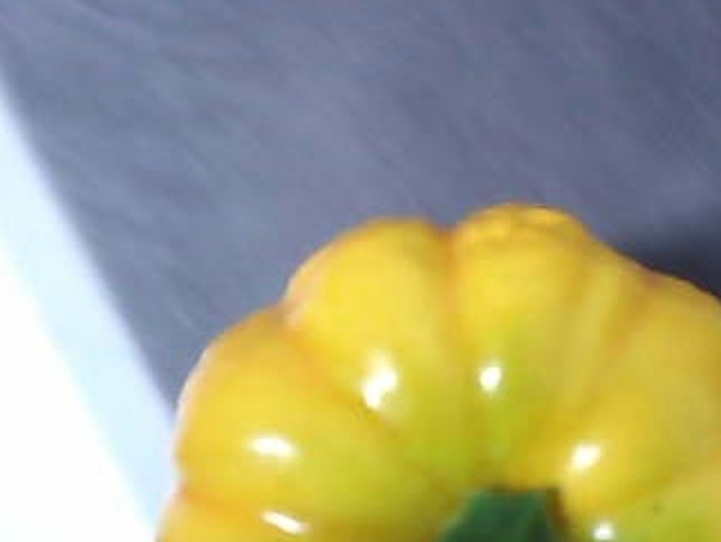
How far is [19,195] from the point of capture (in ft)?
0.78

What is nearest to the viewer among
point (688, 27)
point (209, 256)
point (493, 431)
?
point (493, 431)

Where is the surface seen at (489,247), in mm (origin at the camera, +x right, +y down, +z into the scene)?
(14, -3, 107)

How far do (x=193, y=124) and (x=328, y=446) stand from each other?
142mm

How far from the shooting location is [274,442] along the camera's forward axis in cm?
10.1

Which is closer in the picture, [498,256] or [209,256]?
[498,256]

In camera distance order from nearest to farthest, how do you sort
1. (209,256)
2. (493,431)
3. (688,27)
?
(493,431), (688,27), (209,256)

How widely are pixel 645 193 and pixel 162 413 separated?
0.12m

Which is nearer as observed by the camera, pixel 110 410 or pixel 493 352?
pixel 493 352

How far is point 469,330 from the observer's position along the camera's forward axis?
10.2 centimetres

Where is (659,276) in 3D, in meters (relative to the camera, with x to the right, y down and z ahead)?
(0.034, 0.001, 0.112)

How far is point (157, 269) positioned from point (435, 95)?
7.2cm

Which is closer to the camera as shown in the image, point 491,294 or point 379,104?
point 491,294

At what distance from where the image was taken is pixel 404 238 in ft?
0.36

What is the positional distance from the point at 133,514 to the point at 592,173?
12.6 centimetres

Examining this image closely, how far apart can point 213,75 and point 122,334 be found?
0.198ft

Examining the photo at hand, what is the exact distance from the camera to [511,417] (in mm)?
100

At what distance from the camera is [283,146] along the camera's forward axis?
22.4 cm

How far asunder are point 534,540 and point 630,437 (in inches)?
0.57

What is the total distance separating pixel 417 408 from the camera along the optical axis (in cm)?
10.0

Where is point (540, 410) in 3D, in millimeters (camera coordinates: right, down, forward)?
(18, 14, 100)

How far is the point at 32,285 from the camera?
23.6cm

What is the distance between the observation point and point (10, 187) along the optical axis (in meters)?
0.24
